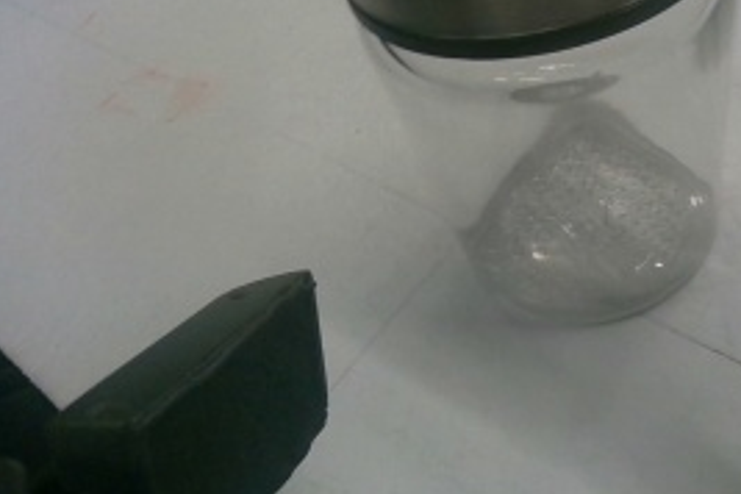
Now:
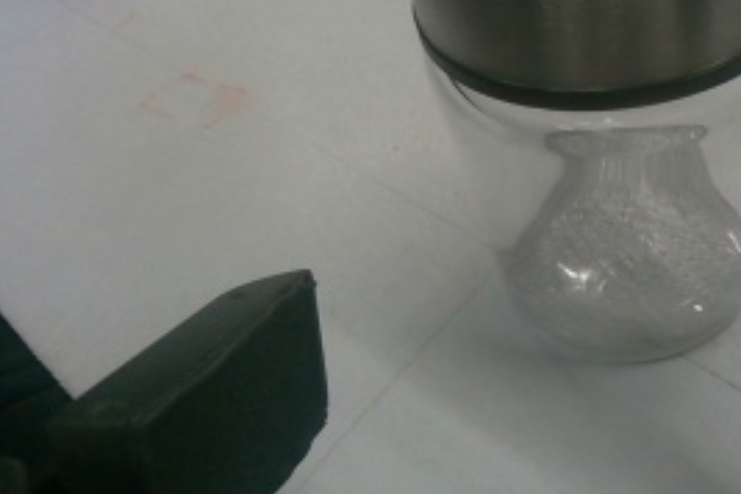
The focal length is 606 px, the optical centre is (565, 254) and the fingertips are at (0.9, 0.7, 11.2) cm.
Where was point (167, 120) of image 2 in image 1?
[131, 117]
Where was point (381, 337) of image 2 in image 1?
[346, 314]
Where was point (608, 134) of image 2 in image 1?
[544, 83]
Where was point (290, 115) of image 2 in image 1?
[251, 105]
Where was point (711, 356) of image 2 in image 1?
[671, 312]
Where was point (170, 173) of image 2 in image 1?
[135, 168]
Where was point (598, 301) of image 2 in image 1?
[559, 264]
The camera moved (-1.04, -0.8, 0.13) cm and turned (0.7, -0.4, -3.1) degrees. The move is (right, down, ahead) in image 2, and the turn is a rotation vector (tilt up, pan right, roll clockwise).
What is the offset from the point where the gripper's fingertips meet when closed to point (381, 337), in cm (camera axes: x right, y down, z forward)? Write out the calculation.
In image 1: (346, 314)
Lens distortion: small
Without the rotation = (346, 314) rotated by (-0.7, 0.4, 3.1) degrees = (347, 310)
Shift in x = 347 − 381 = -34 px
Pixels from centre = 347 − 565 = -218 px
Depth = (focal length × move right − pixels from centre × move ahead) / shift = (606 × (-1.04) − (-218) × 0.13) / (-34) = (-630.24 − (-28.34)) / (-34) = -601.9 / (-34) = 17.7 cm
Right of the camera = (x − centre x) × depth / focal length = (381 − 565) × 17.7 / 606 = -5.4 cm
Down from the camera = (y − centre y) × depth / focal length = (337 − 254) × 17.7 / 606 = 2.4 cm
Offset = (right, down, depth) − fingertips = (-5.4, 2.4, 17.7) − (0.9, 0.7, 11.2) = (-6.3, 1.7, 6.5) cm
Between the fingers? no
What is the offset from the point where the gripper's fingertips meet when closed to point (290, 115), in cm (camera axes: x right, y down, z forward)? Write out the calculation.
In image 1: (251, 105)
Lens distortion: small
Without the rotation = (251, 105) rotated by (-0.7, 0.4, 3.1) degrees = (266, 97)
Shift in x = 266 − 290 = -24 px
Pixels from centre = 266 − 565 = -299 px
Depth = (focal length × move right − pixels from centre × move ahead) / shift = (606 × (-1.04) − (-299) × 0.13) / (-24) = (-630.24 − (-38.87)) / (-24) = -591.37 / (-24) = 24.6 cm
Right of the camera = (x − centre x) × depth / focal length = (290 − 565) × 24.6 / 606 = -11.2 cm
Down from the camera = (y − centre y) × depth / focal length = (115 − 254) × 24.6 / 606 = -5.6 cm
Offset = (right, down, depth) − fingertips = (-11.2, -5.6, 24.6) − (0.9, 0.7, 11.2) = (-12.1, -6.3, 13.4) cm
Between the fingers? no
